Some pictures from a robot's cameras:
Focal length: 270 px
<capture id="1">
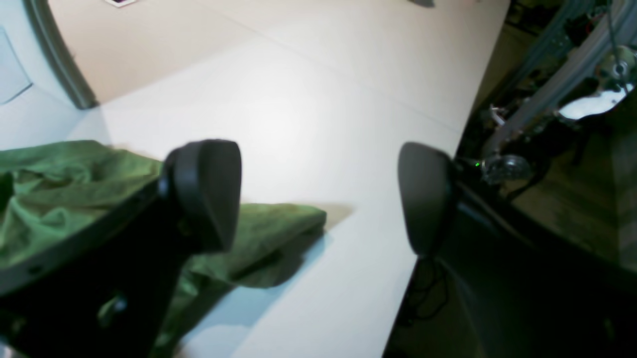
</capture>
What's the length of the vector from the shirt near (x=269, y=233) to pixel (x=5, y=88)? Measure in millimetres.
Estimated: 406 mm.
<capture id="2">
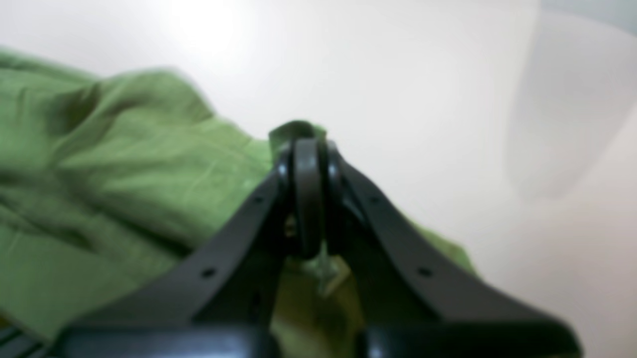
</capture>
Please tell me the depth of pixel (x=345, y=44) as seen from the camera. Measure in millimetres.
Depth: 201 mm.
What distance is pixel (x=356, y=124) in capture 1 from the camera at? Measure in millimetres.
That's 431 mm.
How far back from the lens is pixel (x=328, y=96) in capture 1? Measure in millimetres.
I'd say 459 mm.
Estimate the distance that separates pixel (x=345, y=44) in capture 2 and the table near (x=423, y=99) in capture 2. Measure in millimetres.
That's roughly 72 mm.
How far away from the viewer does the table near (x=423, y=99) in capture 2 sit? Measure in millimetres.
Close to 207 mm.
